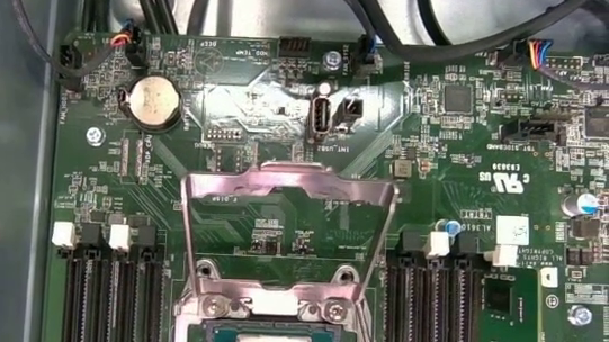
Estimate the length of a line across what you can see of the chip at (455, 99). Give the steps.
True size: about 1.2 cm
Opposite edges: (444, 99), (472, 99)
Size in the image = 472 - 444 = 28 px
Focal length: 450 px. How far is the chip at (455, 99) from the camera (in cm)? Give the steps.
Distance from the camera = focal length * true size / size in the image = 450 * 1.2 / 28 = 19.3 cm
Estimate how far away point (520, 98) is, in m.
0.181
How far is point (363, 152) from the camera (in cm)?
17.9
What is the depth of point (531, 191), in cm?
17.8
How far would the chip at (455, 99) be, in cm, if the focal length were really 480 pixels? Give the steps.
Distance from the camera = focal length * true size / size in the image = 480 * 1.2 / 28 = 20.6 cm
